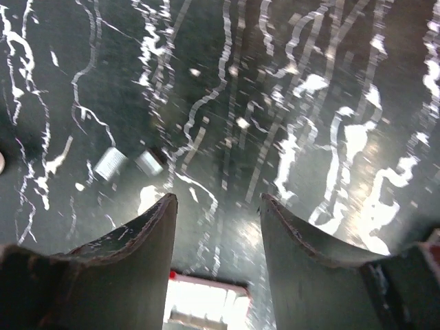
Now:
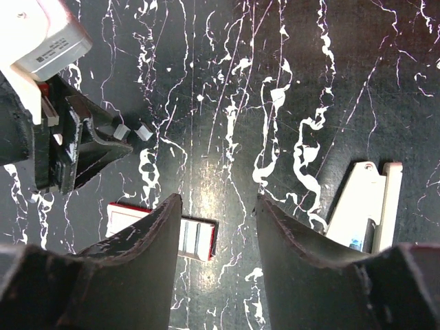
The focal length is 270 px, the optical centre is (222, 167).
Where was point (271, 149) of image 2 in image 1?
[335, 203]
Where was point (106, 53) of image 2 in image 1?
[82, 24]
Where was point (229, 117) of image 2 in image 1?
[282, 155]
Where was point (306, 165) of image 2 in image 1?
[378, 228]
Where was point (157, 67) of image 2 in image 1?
[175, 65]
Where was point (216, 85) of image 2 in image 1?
[269, 108]
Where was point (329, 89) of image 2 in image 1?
[423, 135]
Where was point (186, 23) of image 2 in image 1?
[229, 0]
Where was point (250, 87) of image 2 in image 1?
[320, 119]
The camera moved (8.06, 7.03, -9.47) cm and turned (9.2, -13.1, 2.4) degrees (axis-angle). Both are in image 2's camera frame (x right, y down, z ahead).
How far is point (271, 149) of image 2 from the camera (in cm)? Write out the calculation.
Same point in image 1: (335, 203)
Lens distortion: small
Corrected for the turn = (335, 203) rotated by (-9.2, 13.1, -2.4) degrees = (426, 250)
Parallax in x = 426 - 271 = 155 px
Pixels from centre = 426 - 222 = 204 px
Depth = (focal length * move right - pixels from centre * move ahead) / parallax = (270 * 8.06 - 204 * (-9.47)) / 155 = (2176.2 - (-1931.88)) / 155 = 4108.08 / 155 = 26.5 cm
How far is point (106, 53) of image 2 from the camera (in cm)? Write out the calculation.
Same point in image 1: (82, 24)
Lens distortion: small
Corrected for the turn = (82, 24) rotated by (-9.2, 13.1, -2.4) degrees = (155, 89)
Parallax in x = 155 - 106 = 49 px
Pixels from centre = 155 - 222 = -67 px
Depth = (focal length * move right - pixels from centre * move ahead) / parallax = (270 * 8.06 - (-67) * (-9.47)) / 49 = (2176.2 - 634.49) / 49 = 1541.71 / 49 = 31.5 cm
